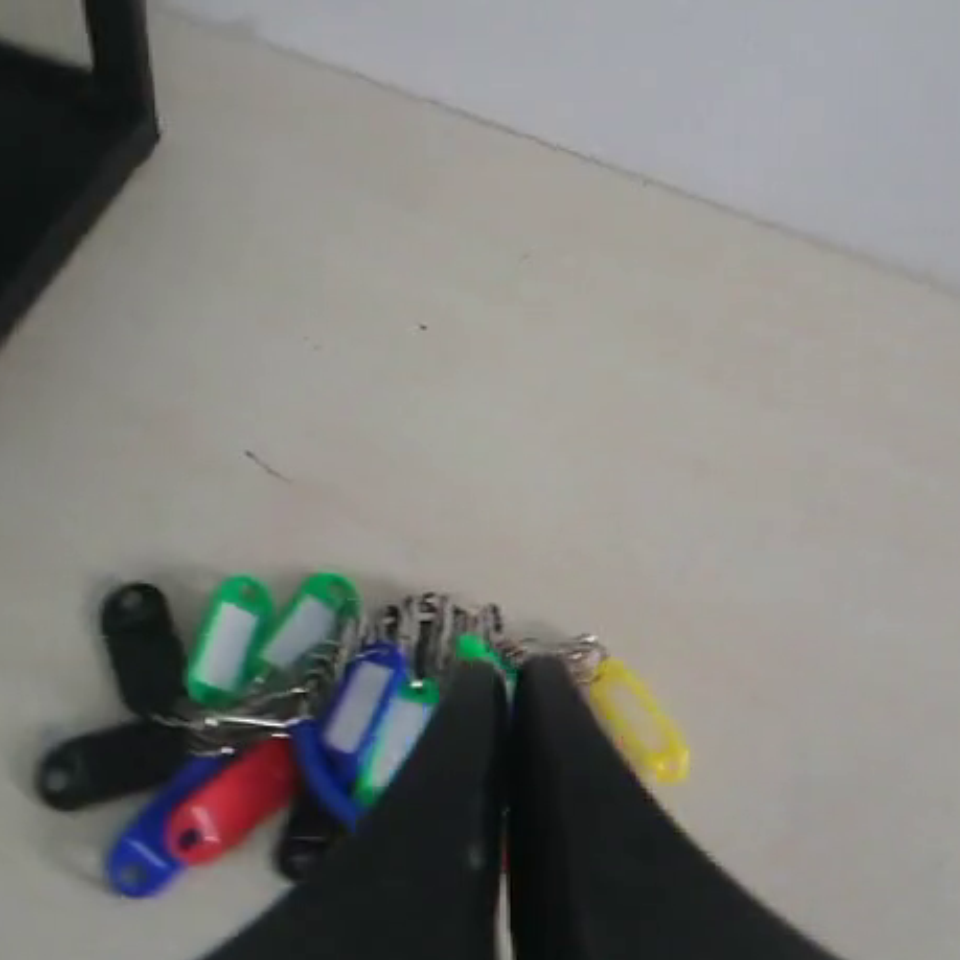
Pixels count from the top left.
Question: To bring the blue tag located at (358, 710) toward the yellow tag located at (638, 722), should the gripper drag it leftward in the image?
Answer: no

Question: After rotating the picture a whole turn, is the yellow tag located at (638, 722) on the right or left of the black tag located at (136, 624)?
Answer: right

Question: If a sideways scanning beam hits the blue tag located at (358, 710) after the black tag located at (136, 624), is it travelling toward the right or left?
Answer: right

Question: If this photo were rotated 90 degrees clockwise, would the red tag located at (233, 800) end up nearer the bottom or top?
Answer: top

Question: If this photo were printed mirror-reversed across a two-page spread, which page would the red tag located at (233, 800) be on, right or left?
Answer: right

